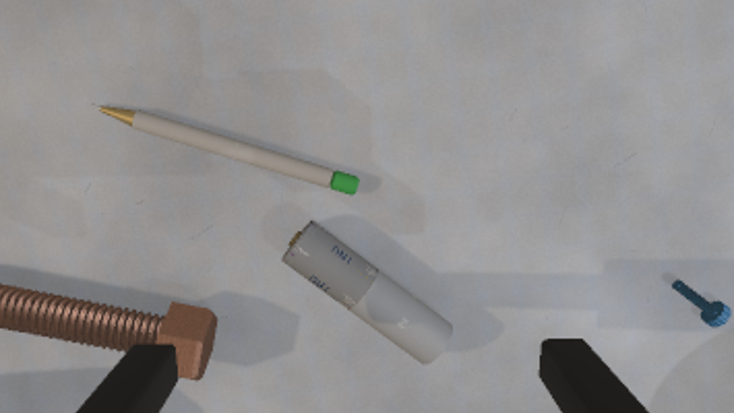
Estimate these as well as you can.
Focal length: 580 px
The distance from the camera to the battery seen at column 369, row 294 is 0.199 m.
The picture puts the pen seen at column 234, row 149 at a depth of 0.200 m.
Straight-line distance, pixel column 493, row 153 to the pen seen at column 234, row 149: 0.092 m.
